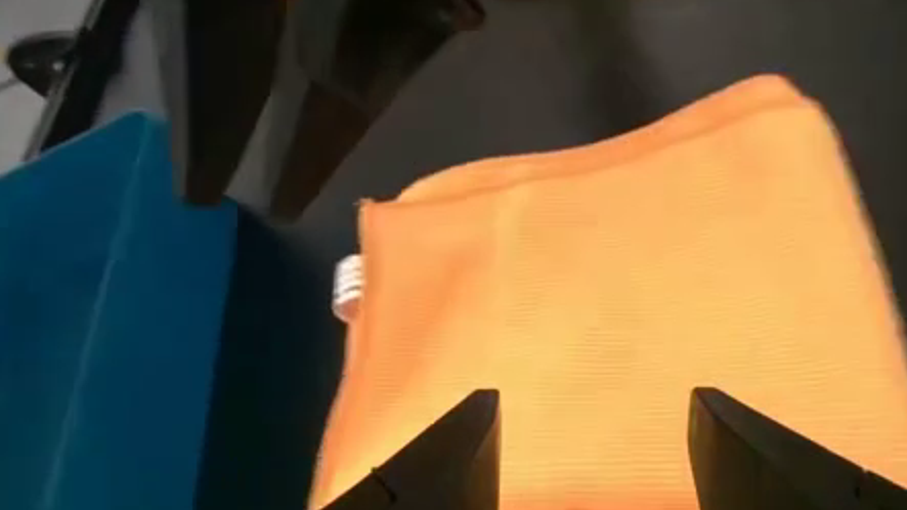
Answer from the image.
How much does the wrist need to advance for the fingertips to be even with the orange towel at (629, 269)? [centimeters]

Around 13.0 centimeters forward.

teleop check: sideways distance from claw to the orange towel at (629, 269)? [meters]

That's 0.022 meters right.

